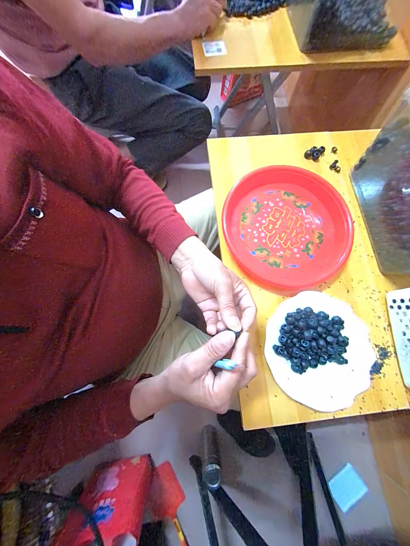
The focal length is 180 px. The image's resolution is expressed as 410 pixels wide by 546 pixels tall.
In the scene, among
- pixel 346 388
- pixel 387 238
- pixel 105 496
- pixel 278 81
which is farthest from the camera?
pixel 278 81

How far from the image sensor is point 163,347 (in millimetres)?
413

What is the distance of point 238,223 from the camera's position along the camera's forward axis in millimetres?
373

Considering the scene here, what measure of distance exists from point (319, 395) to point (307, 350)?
74 millimetres

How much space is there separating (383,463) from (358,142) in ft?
3.702

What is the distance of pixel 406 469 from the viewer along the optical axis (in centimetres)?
63.5

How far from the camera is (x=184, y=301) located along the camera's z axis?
47.1 cm

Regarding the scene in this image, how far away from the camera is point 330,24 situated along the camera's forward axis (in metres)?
0.467

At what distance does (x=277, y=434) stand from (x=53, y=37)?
4.540ft

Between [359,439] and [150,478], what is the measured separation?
0.864 metres

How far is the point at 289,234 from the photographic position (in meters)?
0.367

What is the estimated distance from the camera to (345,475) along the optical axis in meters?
0.682

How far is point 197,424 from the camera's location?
77.8cm

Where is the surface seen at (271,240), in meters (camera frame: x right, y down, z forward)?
(0.137, -0.068, 0.365)

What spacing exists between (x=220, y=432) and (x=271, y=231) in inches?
33.66

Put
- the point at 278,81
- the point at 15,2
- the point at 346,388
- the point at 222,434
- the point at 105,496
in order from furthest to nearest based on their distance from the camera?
the point at 222,434, the point at 278,81, the point at 105,496, the point at 15,2, the point at 346,388

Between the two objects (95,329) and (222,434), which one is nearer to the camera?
(95,329)

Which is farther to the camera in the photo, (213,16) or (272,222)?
(213,16)

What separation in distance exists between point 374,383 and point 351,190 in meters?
0.398

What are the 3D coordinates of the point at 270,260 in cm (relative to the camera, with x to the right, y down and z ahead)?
(13.2, -2.5, 35.7)

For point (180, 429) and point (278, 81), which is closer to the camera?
point (278, 81)

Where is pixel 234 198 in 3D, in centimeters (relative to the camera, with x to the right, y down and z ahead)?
(6.3, -15.9, 37.9)

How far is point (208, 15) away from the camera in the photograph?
1.487 feet
